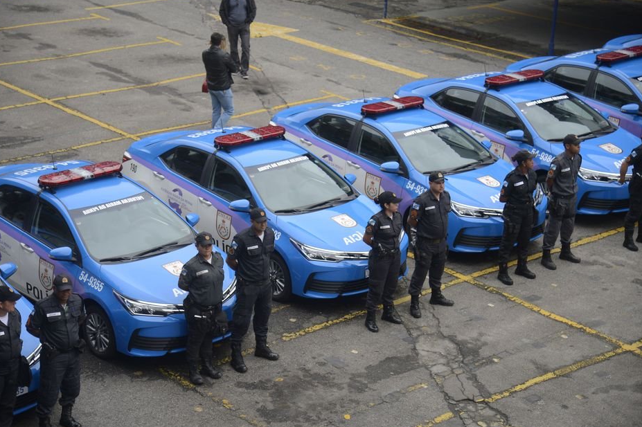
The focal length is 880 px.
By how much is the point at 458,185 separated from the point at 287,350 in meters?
3.51

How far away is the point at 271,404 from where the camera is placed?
798 cm

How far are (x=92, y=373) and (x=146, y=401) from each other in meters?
0.79

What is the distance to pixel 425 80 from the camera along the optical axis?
15.1 meters

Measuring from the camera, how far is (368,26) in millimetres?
24247

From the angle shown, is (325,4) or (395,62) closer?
(395,62)

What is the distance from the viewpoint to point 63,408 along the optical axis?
296 inches

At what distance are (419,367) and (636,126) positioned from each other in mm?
7269

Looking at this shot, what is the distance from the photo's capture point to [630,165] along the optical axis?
1225cm

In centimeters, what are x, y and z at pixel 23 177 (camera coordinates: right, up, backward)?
(-332, 40, -979)

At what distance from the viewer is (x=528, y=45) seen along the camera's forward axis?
23.1 meters

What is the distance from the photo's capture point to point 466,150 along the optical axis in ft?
39.2

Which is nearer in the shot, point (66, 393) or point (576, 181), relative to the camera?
point (66, 393)

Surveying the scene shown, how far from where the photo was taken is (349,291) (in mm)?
9721

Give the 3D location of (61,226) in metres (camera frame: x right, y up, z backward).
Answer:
(-2.68, -0.14, -9.04)

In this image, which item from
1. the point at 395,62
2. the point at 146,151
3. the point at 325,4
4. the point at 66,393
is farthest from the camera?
the point at 325,4

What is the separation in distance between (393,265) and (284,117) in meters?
4.38

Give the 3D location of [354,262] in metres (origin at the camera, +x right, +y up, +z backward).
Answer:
(0.36, -0.54, -9.61)

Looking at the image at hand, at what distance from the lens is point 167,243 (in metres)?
9.17

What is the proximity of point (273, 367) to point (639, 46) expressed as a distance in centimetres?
1017

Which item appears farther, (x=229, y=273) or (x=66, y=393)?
(x=229, y=273)

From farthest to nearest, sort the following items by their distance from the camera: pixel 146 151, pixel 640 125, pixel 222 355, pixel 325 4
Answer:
pixel 325 4, pixel 640 125, pixel 146 151, pixel 222 355

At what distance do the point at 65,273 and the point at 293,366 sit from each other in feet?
8.07
